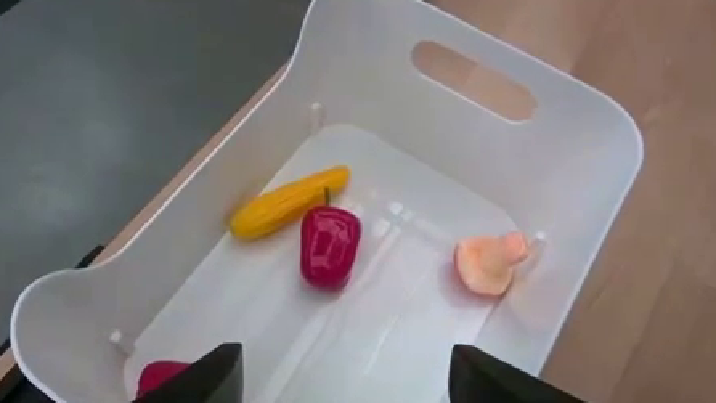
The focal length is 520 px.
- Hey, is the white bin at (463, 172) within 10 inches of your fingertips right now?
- Yes.
